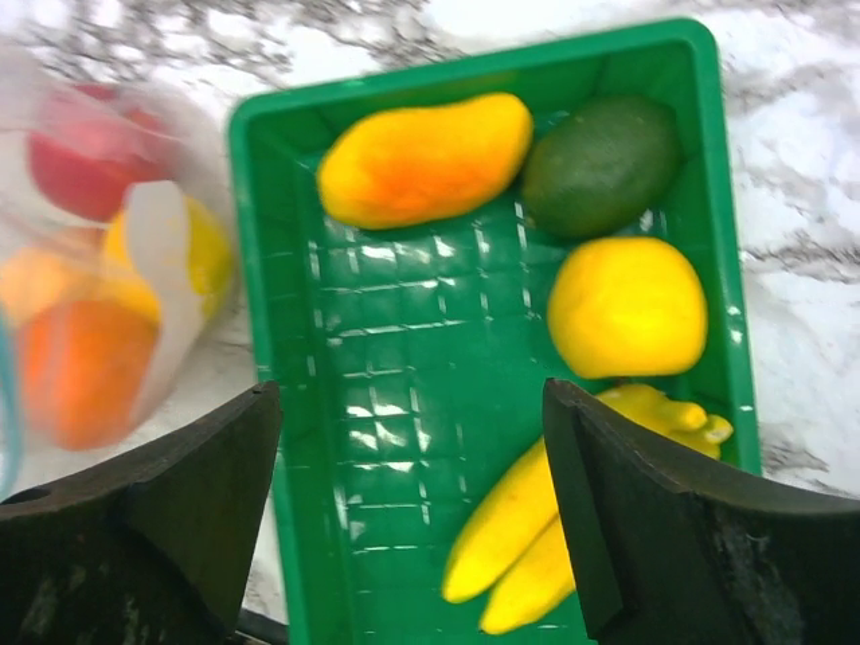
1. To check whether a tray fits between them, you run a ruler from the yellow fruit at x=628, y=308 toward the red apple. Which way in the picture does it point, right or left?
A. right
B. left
B. left
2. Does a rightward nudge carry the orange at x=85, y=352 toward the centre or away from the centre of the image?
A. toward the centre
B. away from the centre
A. toward the centre
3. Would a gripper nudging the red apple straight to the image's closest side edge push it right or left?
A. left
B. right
A. left
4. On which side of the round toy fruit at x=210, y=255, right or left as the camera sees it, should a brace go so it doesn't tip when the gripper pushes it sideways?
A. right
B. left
B. left
